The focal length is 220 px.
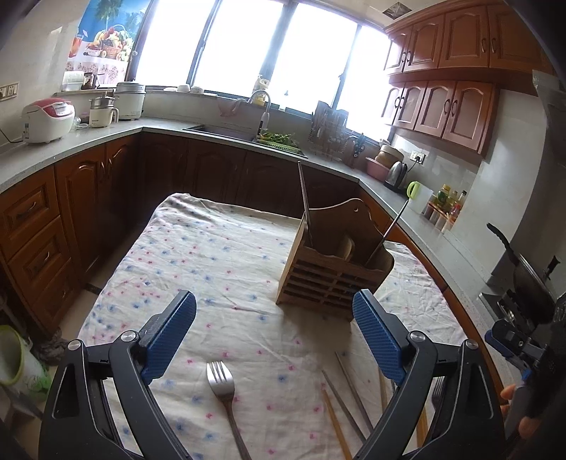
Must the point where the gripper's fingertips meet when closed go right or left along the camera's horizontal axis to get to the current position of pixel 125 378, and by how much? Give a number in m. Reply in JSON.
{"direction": "left", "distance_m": 0.046}

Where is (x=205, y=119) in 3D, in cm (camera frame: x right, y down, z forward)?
(-54.7, -92.5, 155.9)

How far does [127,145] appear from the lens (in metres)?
0.998

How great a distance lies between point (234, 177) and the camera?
4.229ft

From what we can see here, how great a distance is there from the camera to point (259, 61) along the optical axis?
4.881 feet

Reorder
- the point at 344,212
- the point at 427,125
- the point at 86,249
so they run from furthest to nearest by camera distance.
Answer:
the point at 427,125, the point at 86,249, the point at 344,212

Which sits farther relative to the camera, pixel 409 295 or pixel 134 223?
pixel 134 223

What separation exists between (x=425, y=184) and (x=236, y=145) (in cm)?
136.2

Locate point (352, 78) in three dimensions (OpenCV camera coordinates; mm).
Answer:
(735, -1415, 1545)

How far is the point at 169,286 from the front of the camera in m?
0.302

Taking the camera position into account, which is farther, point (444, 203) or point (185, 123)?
point (185, 123)

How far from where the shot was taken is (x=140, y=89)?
1.162 m

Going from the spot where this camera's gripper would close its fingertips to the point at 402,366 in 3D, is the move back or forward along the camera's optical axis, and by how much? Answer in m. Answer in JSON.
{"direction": "back", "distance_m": 0.072}

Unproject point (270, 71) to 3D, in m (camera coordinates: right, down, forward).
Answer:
(-0.015, -1.393, 1.525)

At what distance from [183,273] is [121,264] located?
113 millimetres

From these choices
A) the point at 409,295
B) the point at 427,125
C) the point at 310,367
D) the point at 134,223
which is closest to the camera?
the point at 310,367

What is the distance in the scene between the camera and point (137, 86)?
1123 millimetres

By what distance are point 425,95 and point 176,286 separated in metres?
1.669

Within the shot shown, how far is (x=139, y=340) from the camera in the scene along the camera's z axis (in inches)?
2.54

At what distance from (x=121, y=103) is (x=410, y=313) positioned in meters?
1.934

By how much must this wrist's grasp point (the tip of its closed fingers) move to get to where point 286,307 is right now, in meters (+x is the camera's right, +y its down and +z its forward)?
(0.023, 0.086, 0.207)

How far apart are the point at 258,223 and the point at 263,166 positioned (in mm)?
796

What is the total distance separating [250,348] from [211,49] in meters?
2.200

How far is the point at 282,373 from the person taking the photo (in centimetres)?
23.7

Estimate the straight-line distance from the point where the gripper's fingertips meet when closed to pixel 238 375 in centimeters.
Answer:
16.9

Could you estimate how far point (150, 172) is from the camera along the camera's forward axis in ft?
4.067

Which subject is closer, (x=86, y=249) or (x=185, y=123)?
(x=86, y=249)
